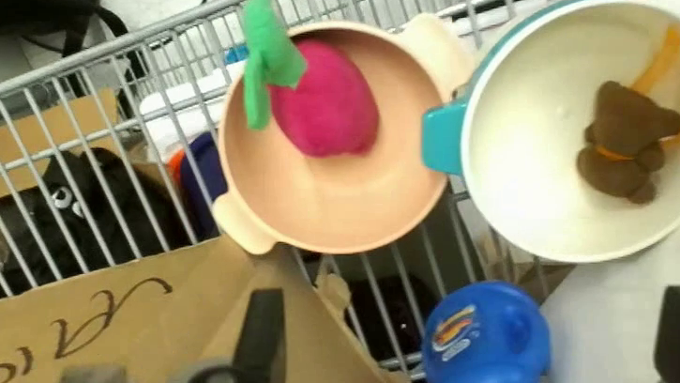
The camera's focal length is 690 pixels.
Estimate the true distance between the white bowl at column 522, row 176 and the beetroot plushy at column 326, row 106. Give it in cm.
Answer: around 11.5 cm
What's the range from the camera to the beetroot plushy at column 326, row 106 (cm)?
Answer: around 33.4 cm
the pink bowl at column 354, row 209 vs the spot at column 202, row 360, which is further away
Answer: the pink bowl at column 354, row 209
